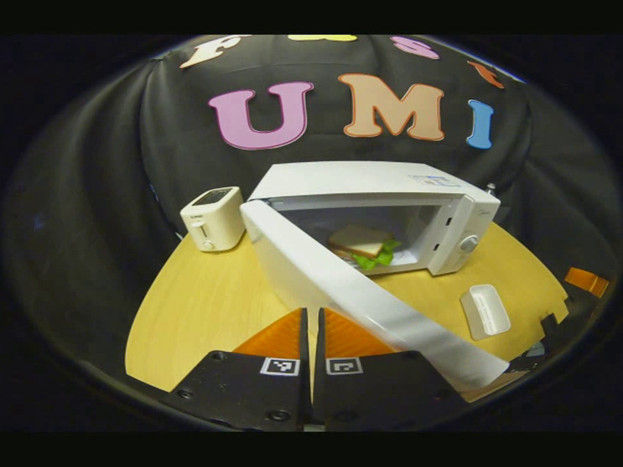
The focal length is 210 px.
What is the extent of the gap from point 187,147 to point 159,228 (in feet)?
1.236

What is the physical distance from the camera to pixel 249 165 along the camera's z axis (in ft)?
2.058

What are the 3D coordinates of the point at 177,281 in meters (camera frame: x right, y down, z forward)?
(-0.346, 0.139, 0.441)

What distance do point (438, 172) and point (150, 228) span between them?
3.070 ft

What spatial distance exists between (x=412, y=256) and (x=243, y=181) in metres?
0.575

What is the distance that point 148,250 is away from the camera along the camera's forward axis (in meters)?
0.608

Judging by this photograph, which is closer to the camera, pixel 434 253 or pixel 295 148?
pixel 434 253

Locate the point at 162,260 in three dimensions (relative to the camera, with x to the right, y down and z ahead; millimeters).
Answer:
(-612, 121, 685)

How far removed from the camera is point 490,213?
10.82 inches

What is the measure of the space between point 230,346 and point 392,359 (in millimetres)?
330

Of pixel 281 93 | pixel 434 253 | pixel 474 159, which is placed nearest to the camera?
pixel 434 253

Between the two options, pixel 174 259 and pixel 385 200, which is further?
pixel 174 259

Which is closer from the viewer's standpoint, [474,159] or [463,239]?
[463,239]

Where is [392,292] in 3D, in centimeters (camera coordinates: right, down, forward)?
(16.2, 13.3, 37.7)

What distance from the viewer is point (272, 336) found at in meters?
0.101

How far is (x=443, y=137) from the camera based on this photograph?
534mm

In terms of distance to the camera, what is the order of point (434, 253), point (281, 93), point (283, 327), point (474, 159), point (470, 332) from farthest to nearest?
point (474, 159)
point (281, 93)
point (434, 253)
point (470, 332)
point (283, 327)

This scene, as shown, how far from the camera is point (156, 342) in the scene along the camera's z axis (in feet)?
0.909

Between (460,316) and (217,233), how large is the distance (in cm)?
59.6

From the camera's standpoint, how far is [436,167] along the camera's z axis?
610mm

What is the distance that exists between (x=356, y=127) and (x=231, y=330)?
0.664m

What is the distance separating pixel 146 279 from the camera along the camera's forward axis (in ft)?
1.906

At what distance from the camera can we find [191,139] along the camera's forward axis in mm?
540
